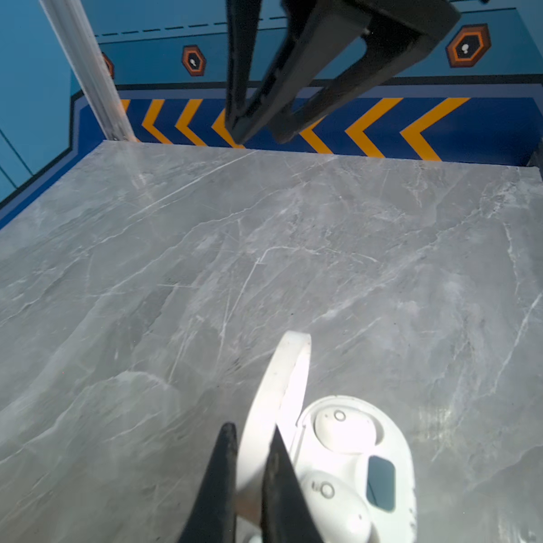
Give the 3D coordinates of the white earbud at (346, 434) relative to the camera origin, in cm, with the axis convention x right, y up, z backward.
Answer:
(3.2, -5.3, -10.1)
